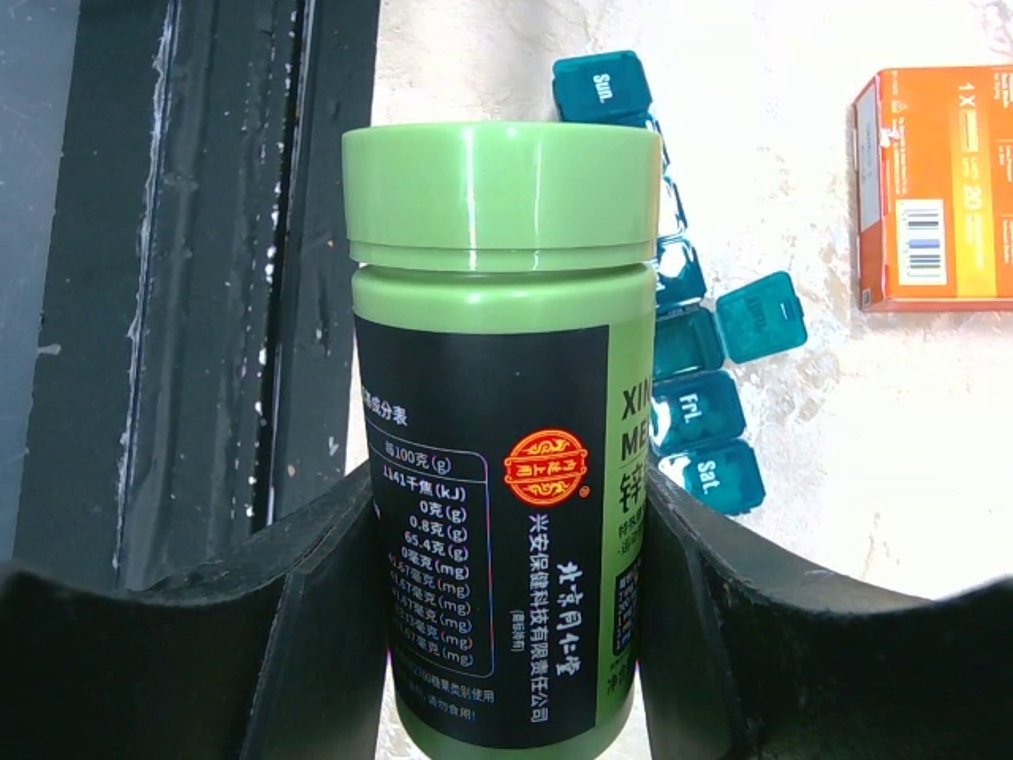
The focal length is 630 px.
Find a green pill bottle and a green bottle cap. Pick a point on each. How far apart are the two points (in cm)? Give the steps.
Green pill bottle: pixel (500, 238), depth ≈ 7.9 cm
Green bottle cap: pixel (494, 197), depth ≈ 7.7 cm
Difference in the image plane ≈ 0.5 cm
Depth difference = 7.9 - 7.7 = 0.2 cm
Distance = √(difference in the image plane² + depth difference²) = √(0.5² + 0.2²) = 0.5 cm
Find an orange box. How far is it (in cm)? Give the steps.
Pixel: (934, 127)
Opposite edges: (932, 68), (938, 311)
Apparent span = √((938 - 932)² + (311 - 68)²) = 243 px
True span ≈ 10.1 cm
Distance from the camera = focal length · true span / apparent span = 630 · 10.1 / 243 = 26.2 cm
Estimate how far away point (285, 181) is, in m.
0.299
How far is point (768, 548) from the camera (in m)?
0.088
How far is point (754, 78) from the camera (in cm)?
28.6
